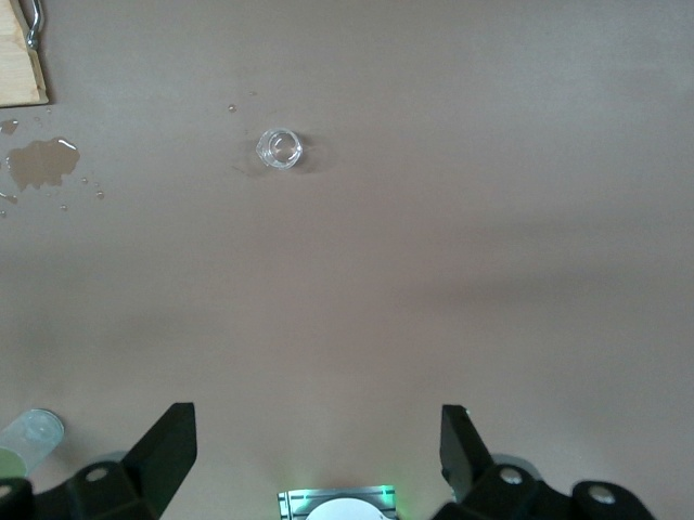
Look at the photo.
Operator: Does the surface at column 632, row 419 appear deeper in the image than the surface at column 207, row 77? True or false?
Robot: true
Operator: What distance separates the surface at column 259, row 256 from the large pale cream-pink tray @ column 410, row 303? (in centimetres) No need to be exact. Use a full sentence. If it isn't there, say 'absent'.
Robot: absent
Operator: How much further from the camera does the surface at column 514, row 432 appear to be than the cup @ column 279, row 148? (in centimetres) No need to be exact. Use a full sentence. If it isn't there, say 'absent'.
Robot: The range offset of the surface at column 514, row 432 beyond the cup @ column 279, row 148 is 13 centimeters.
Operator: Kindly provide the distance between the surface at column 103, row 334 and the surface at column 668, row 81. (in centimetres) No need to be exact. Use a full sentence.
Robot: The distance separating the surface at column 103, row 334 and the surface at column 668, row 81 is roughly 85 centimeters.
